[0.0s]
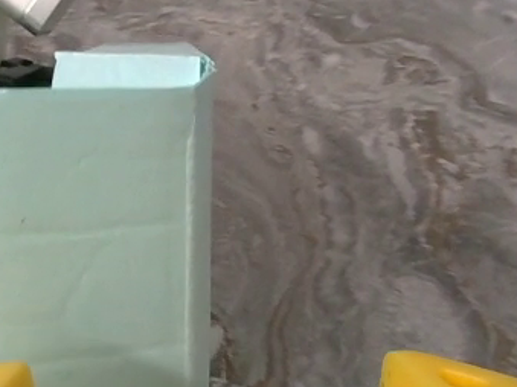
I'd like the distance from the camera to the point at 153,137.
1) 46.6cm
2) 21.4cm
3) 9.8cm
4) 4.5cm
3)
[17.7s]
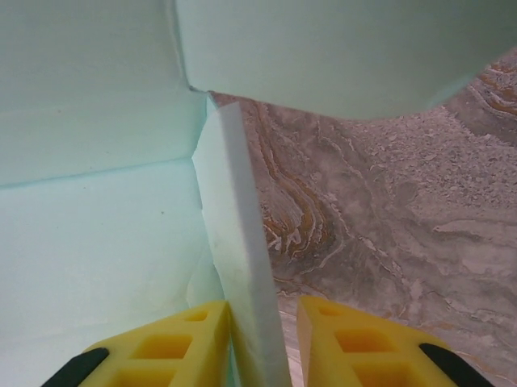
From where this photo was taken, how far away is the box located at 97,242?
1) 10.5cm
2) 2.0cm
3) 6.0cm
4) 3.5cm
1)
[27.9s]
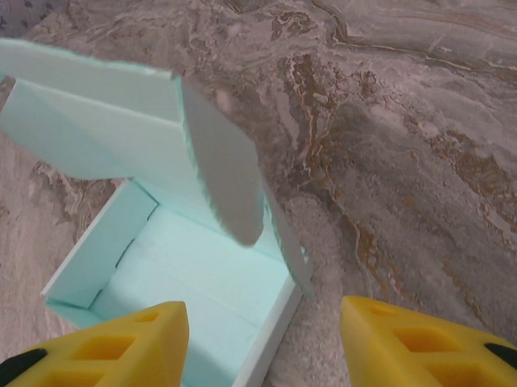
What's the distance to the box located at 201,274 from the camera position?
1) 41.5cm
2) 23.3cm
2)
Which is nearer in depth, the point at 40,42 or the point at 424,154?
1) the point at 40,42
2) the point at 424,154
2)
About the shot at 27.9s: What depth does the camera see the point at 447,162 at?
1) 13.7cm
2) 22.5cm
2)
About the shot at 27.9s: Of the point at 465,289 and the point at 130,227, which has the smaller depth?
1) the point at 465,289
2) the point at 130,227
1)
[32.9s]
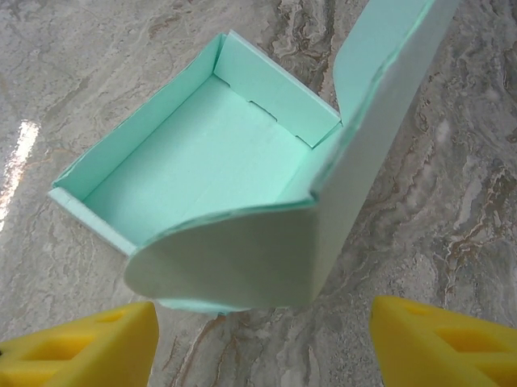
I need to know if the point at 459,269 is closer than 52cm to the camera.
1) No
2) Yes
2)
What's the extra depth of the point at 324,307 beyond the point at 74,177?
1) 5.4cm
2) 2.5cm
1)
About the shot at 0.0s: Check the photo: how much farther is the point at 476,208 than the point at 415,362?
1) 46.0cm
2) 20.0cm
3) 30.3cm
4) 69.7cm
3)
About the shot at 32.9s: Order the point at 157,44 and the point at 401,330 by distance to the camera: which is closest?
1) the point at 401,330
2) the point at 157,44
1)
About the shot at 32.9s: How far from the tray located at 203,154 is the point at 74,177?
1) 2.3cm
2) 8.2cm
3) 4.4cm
2)
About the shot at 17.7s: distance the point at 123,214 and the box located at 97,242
1.2cm.
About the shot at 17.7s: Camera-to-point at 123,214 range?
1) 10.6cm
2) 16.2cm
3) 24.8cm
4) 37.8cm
1)
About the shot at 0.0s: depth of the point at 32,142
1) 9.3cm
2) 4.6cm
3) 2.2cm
1)
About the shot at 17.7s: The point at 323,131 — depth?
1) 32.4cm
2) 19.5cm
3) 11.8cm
2)
